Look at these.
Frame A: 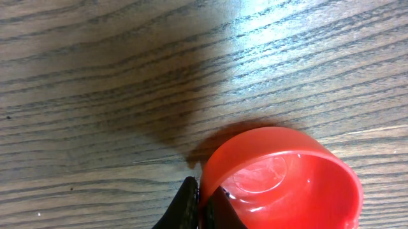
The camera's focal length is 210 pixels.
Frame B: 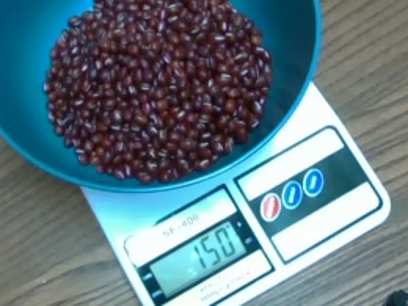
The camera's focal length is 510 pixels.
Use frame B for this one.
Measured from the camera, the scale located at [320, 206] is 30.2cm away.
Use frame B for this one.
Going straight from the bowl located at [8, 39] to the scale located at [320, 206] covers 19.8cm.
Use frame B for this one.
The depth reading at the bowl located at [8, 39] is 26.5cm.
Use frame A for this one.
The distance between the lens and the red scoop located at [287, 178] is 10.4cm.
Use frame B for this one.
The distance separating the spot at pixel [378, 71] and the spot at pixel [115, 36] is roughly 17.3cm.
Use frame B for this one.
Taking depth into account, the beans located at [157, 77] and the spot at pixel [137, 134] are 3.3cm apart.
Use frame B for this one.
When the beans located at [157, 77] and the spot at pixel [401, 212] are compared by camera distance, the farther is the spot at pixel [401, 212].
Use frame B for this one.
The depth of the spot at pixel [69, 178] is 21.4cm.
